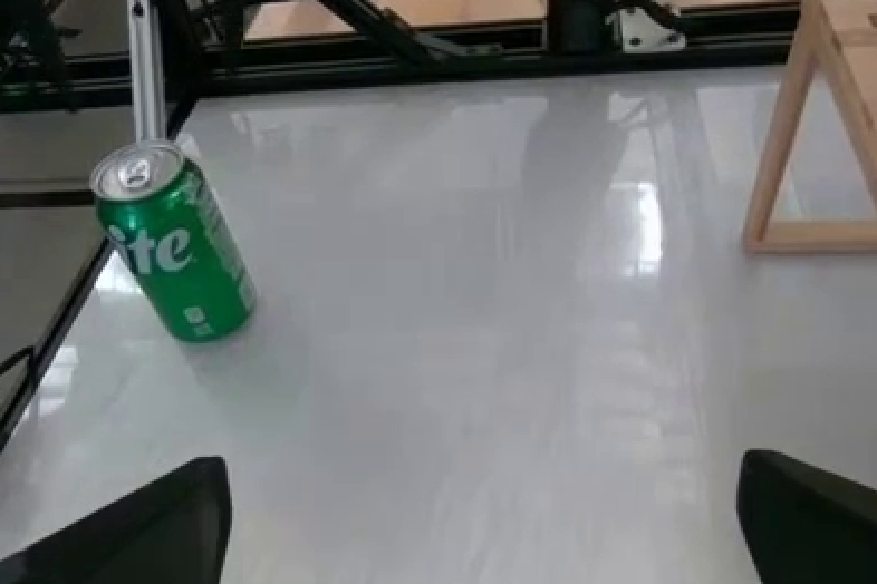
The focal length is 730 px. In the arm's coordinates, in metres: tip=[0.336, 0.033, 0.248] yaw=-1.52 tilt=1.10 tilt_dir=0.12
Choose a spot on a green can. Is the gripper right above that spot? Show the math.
Green can: pixel (175, 248)
Spot straight below the gripper: below the picture
Gap right in the picture ≈ -0.171 m
Gap up in the picture ≈ 0.282 m
Picture right, in the arm's axes = (cos(yaw), sin(yaw)) = (cos(-1.52), sin(-1.52)) = (0.051, -0.999)
Picture up, in the arm's axes = (-sin(yaw), cos(yaw)) = (0.999, 0.051)
Move = gap right × picture right + gap up × picture up = -0.171 × (0.051, -0.999) + 0.282 × (0.999, 0.051) = (0.273, 0.185) m
Goal = tip + move = (0.336, 0.033) + (0.273, 0.185) = (0.609, 0.218) m
Length of the move = √(0.273² + 0.185²) = 0.330 m
Lined up (within 0.02 m)? 0.330 ≥ 0.02, so no
